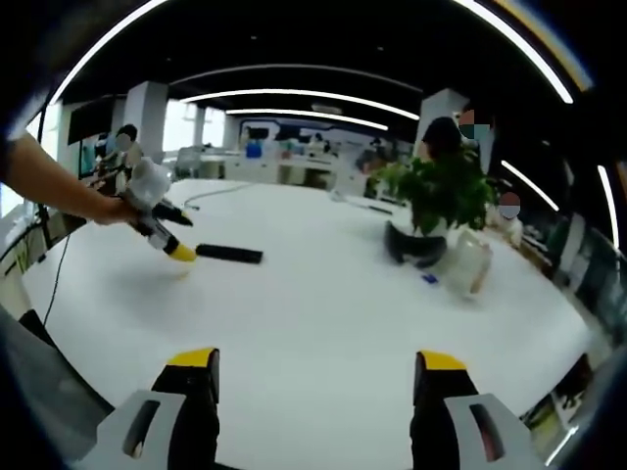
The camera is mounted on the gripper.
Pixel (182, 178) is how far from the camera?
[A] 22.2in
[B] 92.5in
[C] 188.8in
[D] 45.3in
[B] 92.5in
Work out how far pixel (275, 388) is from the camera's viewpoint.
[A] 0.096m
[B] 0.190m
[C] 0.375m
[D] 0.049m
[B] 0.190m
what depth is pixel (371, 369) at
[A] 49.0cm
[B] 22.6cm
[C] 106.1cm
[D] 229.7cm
[B] 22.6cm
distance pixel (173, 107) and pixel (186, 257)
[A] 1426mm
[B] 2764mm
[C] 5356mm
[C] 5356mm
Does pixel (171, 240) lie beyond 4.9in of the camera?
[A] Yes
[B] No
[A] Yes
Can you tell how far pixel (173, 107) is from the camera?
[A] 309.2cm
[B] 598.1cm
[A] 309.2cm
